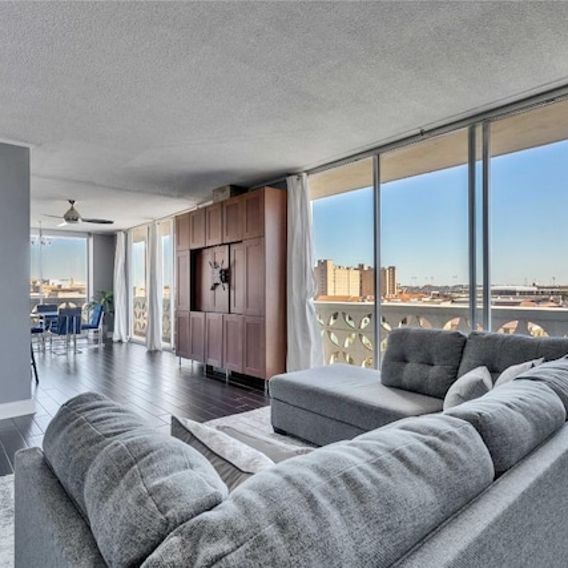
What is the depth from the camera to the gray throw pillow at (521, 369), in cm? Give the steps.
Edge pixels: (492, 386), (544, 358)
Physical size across the view ≈ 33.0 cm
Size in the image = sqrt((544 - 492)^2 + (386 - 358)^2) = 59 px
Focal length ≈ 410 px
Distance = focal length * physical size / size in the image = 410 * 33.0 / 59 = 229.3 cm
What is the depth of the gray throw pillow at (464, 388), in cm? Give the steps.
Edge pixels: (443, 400), (491, 376)
Physical size across the view ≈ 30.7 cm
Size in the image = sqrt((491 - 443)^2 + (400 - 376)^2) = 54 px
Distance = focal length * physical size / size in the image = 410 * 30.7 / 54 = 233.1 cm
